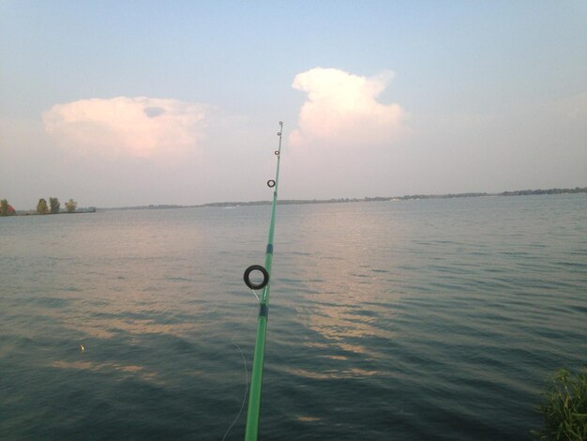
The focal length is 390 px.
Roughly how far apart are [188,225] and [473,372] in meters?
73.1

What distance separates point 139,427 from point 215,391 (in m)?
1.44

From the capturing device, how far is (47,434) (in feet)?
19.9

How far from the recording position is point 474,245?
26531 mm

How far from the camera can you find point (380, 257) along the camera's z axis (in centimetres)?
2414

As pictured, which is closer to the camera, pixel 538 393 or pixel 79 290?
pixel 538 393

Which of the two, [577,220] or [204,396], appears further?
[577,220]

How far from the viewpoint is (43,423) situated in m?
6.39

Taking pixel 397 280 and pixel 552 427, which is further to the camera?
pixel 397 280

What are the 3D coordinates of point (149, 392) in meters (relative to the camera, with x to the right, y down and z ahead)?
(-2.65, 3.17, 7.20)

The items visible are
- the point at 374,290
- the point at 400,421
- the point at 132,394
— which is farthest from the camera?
the point at 374,290

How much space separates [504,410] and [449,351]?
7.70 ft

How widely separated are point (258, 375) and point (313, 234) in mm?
43611

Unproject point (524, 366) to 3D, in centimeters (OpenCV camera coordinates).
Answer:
(451, 284, 764)

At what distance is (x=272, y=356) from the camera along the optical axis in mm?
8766

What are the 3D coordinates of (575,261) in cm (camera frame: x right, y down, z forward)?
(1330, 193, 1848)

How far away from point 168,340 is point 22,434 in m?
4.15

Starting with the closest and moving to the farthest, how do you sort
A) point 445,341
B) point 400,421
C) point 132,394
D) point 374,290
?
point 400,421 < point 132,394 < point 445,341 < point 374,290

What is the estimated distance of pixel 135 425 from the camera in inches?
243

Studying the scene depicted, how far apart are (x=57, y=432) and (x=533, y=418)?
23.9 ft

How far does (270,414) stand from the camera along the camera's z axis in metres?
6.38

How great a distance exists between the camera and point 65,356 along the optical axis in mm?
9336

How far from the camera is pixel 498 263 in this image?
1916cm
